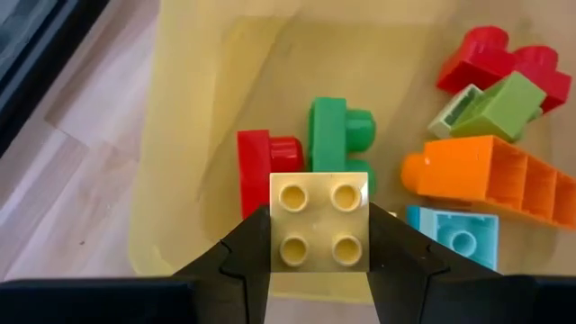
Query: Which one's further back, the pale yellow four-stud block located at (320, 220) or the red block located at (266, 162)?
Result: the red block
Query: please estimate depth for the bin
Answer in cm. A rough figure will do.
Result: Approximately 21 cm.
Query: the pale yellow four-stud block located at (320, 220), width
Answer in cm. A rough figure will do.
Result: Close to 3 cm.
Query: Give the 3D distance separating the pale yellow four-stud block located at (320, 220) and the red block located at (266, 162). Answer in cm. A rough figure will do.
Result: About 8 cm.
